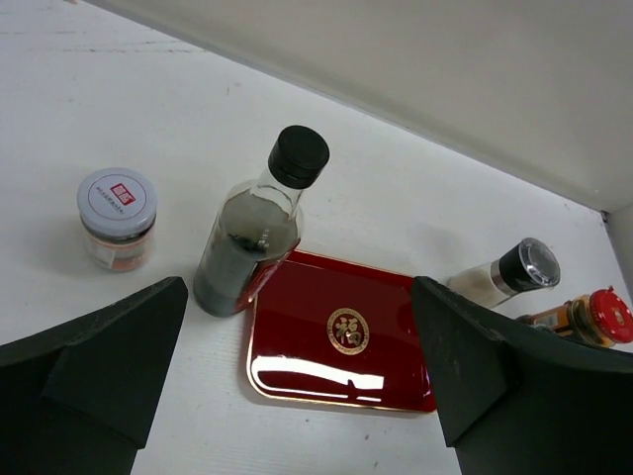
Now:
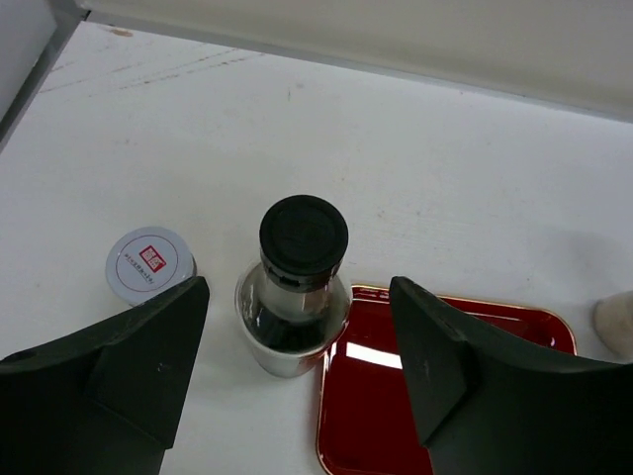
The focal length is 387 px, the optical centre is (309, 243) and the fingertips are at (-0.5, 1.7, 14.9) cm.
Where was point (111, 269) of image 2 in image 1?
[83, 198]
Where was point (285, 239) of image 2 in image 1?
[292, 149]
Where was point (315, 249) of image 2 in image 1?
[314, 158]
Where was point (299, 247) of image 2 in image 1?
[300, 155]
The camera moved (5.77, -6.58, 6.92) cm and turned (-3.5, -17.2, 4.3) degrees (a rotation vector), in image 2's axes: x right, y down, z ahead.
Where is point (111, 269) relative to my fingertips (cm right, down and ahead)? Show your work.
In image 1: (83, 198)
Lens distortion: small
With the camera's turn undone = (83, 198) rotated by (3.5, 17.2, -4.3) degrees = (215, 192)
Disparity in x = 215 - 111 = 104 px
Pixels from centre = 215 - 309 = -94 px
Depth = (focal length * move right - pixels from centre * move ahead) / disparity = (387 * 5.77 - (-94) * 6.92) / 104 = (2232.99 - (-650.48)) / 104 = 2883.47 / 104 = 27.7 cm
Right of the camera = (x - centre x) * depth / focal length = (111 - 309) * 27.7 / 387 = -14.2 cm
Down from the camera = (y - centre y) * depth / focal length = (269 - 243) * 27.7 / 387 = 1.9 cm
From the fingertips = (right, down, depth) - fingertips = (-14.2, 1.9, 27.7) - (-0.5, 1.7, 14.9) = (-13.7, 0.2, 12.8) cm
Between the fingers? no
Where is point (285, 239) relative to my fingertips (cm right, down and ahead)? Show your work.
In image 1: (292, 149)
Lens distortion: small
With the camera's turn undone = (292, 149) rotated by (3.5, 17.2, -4.3) degrees = (403, 117)
Disparity in y = 117 - 239 = -122 px
Pixels from centre = 117 - 243 = -126 px
Depth = (focal length * move down - pixels from centre * move ahead) / disparity = (387 * (-6.58) - (-126) * 6.92) / (-122) = (-2546.46 - (-871.92)) / (-122) = -1674.54 / (-122) = 13.7 cm
Right of the camera = (x - centre x) * depth / focal length = (285 - 309) * 13.7 / 387 = -0.8 cm
Down from the camera = (y - centre y) * depth / focal length = (239 - 243) * 13.7 / 387 = -0.1 cm
From the fingertips = (right, down, depth) - fingertips = (-0.8, -0.1, 13.7) - (-0.5, 1.7, 14.9) = (-0.3, -1.8, -1.2) cm
Between the fingers? no
